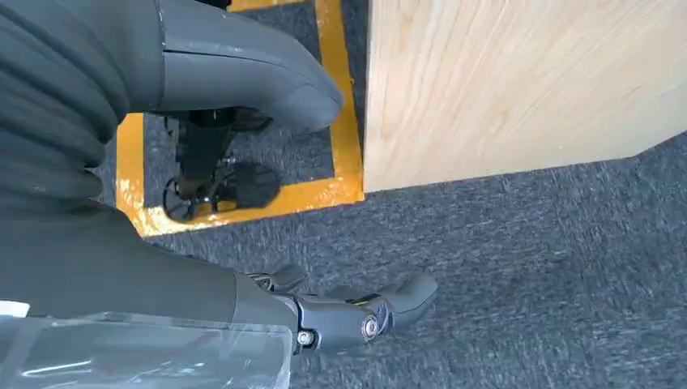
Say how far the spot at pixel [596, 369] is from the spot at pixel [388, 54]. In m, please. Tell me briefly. My estimate is 0.692 m.
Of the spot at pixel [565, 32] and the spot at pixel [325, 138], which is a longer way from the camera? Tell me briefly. The spot at pixel [325, 138] is deeper.
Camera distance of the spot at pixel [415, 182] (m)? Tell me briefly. Its depth is about 0.716 m.
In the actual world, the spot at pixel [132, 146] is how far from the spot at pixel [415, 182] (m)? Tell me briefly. approx 0.645 m
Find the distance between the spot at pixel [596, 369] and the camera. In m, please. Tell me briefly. 0.637 m from the camera.
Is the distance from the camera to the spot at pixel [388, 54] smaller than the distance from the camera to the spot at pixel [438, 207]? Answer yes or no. Yes
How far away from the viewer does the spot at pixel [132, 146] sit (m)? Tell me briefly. The depth is 0.804 m.
